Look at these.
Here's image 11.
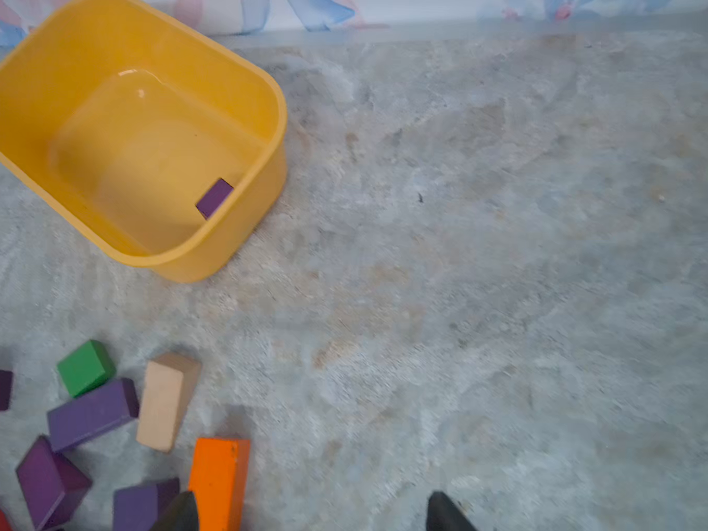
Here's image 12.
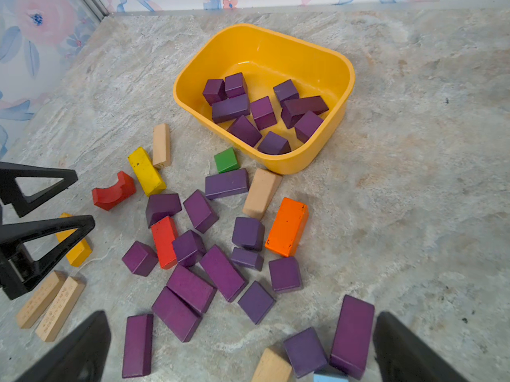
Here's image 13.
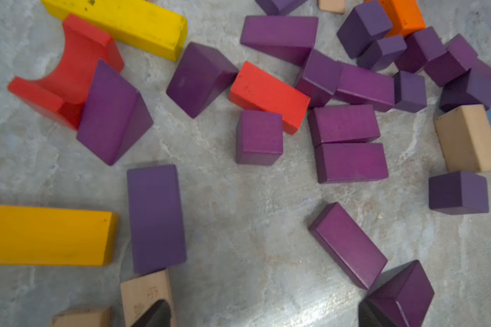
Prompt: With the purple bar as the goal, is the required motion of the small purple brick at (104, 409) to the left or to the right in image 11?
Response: Right.

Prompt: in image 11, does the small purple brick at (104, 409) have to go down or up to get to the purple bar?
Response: Up.

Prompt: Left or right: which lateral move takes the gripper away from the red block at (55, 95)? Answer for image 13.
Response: Right.

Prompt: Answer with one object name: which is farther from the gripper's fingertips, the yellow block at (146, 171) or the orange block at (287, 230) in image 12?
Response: The yellow block.

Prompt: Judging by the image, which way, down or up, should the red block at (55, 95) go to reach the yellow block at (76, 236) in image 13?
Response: Down.

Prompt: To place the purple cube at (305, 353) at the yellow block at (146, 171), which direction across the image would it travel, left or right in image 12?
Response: Left.

